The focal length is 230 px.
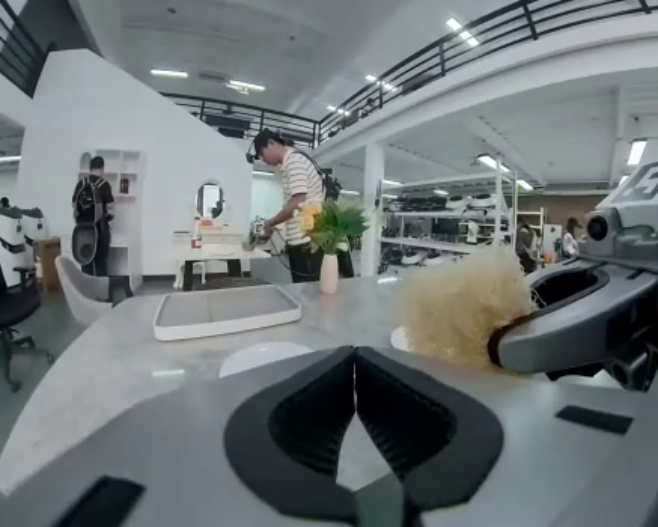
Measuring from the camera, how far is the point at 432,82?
6.957 feet

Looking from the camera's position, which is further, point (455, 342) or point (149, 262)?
point (149, 262)

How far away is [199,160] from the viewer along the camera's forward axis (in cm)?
285.4

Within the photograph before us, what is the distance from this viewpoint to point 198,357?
0.355m

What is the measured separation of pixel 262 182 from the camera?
462.0 centimetres

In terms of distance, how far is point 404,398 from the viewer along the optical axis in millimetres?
74

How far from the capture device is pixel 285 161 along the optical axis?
4.648ft

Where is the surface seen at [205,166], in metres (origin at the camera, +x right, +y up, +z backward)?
(-1.806, 1.355, -2.910)

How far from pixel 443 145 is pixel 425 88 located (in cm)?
140.6

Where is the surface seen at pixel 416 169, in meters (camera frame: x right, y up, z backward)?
(1.881, 2.033, -4.418)

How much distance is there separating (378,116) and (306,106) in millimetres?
2404

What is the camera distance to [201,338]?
0.418 meters

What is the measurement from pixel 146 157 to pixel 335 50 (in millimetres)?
3759

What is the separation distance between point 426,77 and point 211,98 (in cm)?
434.2

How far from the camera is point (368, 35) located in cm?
272.9

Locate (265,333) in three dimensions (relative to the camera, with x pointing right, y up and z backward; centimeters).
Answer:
(-13.0, -14.5, -45.9)

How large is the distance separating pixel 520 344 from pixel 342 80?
5.240m

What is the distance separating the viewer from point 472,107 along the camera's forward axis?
191.2 cm

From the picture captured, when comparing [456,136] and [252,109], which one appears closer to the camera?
[456,136]

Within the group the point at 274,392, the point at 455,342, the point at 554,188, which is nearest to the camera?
the point at 274,392

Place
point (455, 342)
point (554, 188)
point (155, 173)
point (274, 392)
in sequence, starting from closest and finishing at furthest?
1. point (274, 392)
2. point (455, 342)
3. point (155, 173)
4. point (554, 188)

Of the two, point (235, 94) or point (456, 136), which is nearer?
point (456, 136)

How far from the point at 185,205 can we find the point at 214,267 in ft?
3.193
